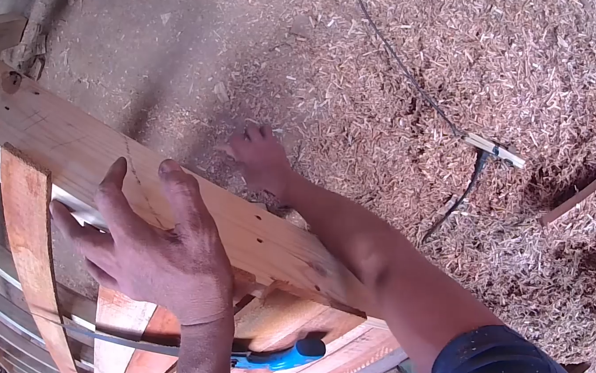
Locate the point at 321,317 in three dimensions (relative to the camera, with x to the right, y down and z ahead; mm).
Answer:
(27, 154, 295)

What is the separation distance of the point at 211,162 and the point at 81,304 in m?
0.424

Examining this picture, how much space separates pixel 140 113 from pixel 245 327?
1.617ft

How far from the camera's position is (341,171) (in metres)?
0.630

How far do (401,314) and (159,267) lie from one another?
0.214 m

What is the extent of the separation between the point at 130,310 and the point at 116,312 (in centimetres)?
2.5

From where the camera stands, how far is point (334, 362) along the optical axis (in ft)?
1.597

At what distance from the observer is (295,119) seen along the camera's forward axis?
23.29 inches

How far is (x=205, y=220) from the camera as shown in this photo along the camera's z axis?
18.8cm

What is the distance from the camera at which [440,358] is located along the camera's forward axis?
6.64 inches

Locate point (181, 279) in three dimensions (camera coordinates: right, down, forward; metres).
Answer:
(-0.086, 0.066, 0.176)

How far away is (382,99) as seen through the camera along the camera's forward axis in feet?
1.770

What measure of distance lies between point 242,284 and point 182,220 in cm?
9.7

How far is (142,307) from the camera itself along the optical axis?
249 millimetres

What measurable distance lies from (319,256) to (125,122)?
507 millimetres

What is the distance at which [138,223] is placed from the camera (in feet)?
0.569

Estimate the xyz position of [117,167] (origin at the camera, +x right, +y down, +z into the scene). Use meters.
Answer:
(-0.154, -0.019, 0.194)

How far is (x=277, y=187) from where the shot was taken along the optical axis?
47.4 centimetres

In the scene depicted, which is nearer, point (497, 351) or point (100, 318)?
point (497, 351)

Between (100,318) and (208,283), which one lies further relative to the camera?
(100,318)
